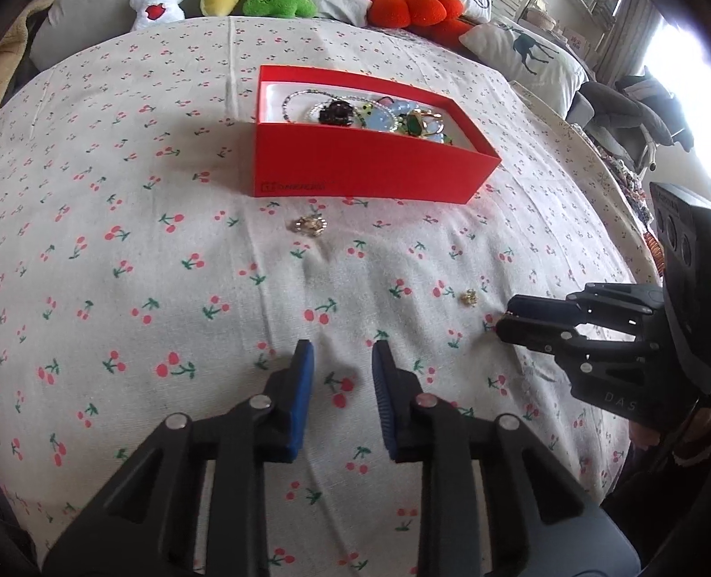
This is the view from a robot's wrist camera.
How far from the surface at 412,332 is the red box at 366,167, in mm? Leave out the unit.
104
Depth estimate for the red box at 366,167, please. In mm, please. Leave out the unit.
163
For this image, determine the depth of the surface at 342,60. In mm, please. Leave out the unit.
278
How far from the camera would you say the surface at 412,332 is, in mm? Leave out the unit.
149
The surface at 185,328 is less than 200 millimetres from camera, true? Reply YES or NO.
YES.
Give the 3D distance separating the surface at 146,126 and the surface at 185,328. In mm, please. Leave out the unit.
186
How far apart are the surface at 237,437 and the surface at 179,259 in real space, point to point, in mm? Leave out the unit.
100
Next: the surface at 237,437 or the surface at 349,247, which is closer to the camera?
surface at 237,437
